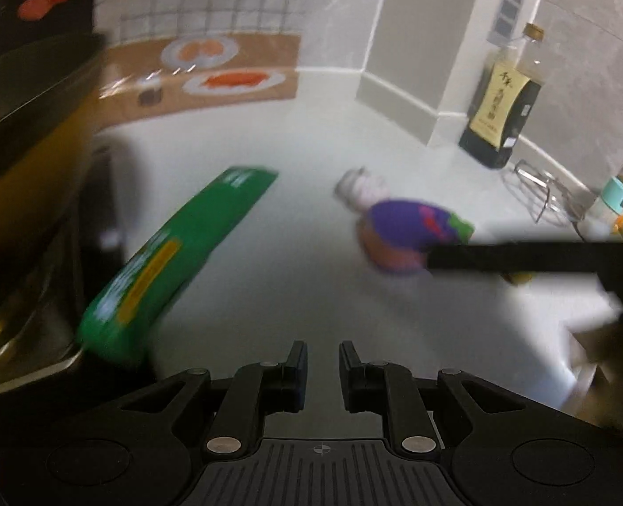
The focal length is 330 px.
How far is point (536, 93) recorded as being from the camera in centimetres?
38.6

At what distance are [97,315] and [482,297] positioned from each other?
313 millimetres

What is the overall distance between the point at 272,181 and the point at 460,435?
308 mm

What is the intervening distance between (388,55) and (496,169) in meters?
0.27

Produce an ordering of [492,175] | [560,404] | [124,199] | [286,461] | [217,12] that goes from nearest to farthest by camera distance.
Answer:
[286,461], [560,404], [124,199], [217,12], [492,175]

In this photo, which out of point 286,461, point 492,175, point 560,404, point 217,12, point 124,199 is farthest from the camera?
point 492,175

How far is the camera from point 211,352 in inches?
8.06

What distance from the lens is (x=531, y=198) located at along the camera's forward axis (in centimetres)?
45.3

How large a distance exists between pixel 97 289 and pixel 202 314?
3.37 inches

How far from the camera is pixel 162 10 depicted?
32.4 centimetres

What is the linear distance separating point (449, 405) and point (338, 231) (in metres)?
0.24

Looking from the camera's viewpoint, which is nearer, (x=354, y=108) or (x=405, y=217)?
(x=405, y=217)

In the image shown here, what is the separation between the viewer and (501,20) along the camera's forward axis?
1.185ft

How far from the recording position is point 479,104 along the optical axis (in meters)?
0.45

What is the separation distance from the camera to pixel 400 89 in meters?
0.49

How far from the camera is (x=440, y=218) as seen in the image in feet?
0.97

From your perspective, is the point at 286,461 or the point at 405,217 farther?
the point at 405,217

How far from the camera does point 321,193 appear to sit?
13.50 inches

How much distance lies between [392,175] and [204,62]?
1.053ft

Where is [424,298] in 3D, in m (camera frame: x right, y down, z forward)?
(0.096, 0.038, 0.269)

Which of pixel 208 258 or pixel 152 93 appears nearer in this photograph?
pixel 208 258

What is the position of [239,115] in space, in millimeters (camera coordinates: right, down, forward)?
(-104, -200, 445)

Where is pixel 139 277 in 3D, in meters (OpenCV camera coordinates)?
(-0.114, 0.015, 0.199)
